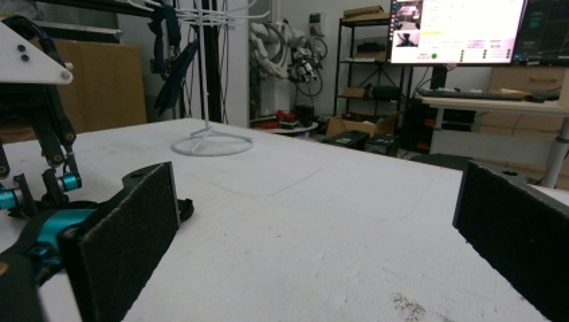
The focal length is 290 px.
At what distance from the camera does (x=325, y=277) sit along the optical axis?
0.196m

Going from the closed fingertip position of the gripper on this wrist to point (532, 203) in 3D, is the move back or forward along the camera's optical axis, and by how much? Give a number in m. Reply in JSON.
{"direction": "back", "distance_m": 0.049}

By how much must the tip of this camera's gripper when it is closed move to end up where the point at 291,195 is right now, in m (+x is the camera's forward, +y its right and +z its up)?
(0.208, -0.001, -0.032)

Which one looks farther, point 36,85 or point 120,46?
point 120,46

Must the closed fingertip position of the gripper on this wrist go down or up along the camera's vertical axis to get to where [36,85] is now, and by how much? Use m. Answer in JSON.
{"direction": "up", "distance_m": 0.071}

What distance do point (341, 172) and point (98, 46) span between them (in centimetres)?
176.4

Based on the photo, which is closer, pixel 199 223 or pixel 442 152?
pixel 199 223

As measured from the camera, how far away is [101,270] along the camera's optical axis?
60mm

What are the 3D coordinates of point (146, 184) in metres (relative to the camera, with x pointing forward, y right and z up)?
(0.079, -0.037, -0.006)

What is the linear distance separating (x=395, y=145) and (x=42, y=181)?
1823 millimetres

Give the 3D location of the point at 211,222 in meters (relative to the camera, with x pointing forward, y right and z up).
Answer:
(0.262, -0.066, -0.055)

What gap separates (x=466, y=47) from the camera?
4.886ft

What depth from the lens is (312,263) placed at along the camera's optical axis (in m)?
0.209

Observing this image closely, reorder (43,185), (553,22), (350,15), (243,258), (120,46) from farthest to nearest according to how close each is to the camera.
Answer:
1. (350,15)
2. (120,46)
3. (553,22)
4. (43,185)
5. (243,258)

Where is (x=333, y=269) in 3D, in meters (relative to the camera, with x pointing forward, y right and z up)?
(0.204, 0.034, -0.076)

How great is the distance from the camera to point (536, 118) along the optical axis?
1.944 m

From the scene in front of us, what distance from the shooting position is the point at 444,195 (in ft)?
1.064

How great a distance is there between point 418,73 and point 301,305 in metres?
3.193

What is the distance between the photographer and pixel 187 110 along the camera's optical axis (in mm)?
1461

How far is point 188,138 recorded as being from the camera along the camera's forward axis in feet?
1.768

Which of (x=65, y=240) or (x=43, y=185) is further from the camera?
(x=43, y=185)

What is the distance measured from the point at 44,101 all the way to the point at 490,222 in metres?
0.324

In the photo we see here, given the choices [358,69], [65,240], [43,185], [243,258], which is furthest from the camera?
[358,69]

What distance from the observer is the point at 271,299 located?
0.176 metres

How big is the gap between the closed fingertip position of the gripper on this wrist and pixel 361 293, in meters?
0.112

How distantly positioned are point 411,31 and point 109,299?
1.811m

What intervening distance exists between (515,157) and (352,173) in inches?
66.84
